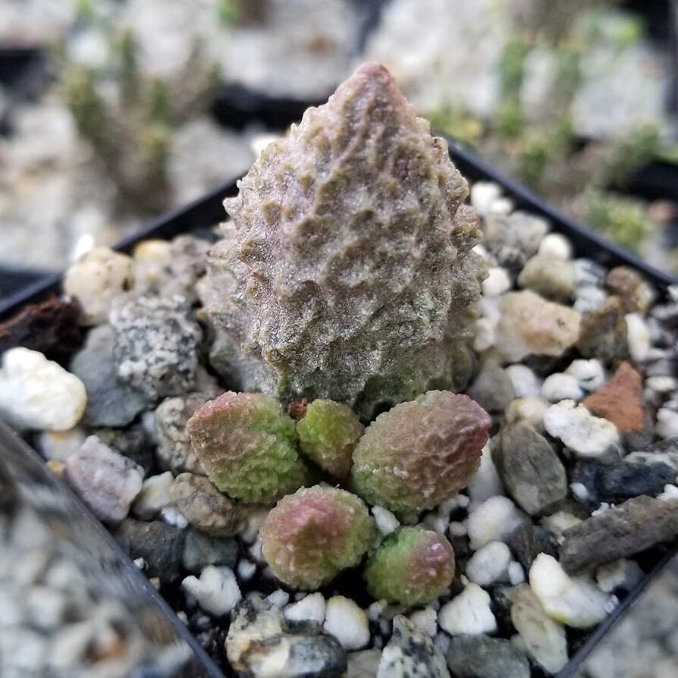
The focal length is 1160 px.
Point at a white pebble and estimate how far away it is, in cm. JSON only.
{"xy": [567, 594], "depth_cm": 11.0}
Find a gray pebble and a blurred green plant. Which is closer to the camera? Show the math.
Gray pebble: at (155, 344), depth ≈ 12.3 cm
Blurred green plant: at (135, 115), depth ≈ 20.4 cm
Comparison: 12.3 < 20.4
Answer: gray pebble
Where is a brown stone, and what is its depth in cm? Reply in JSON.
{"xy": [620, 400], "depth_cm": 12.2}
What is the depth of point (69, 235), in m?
0.21
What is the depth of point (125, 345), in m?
0.12
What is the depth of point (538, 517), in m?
0.12
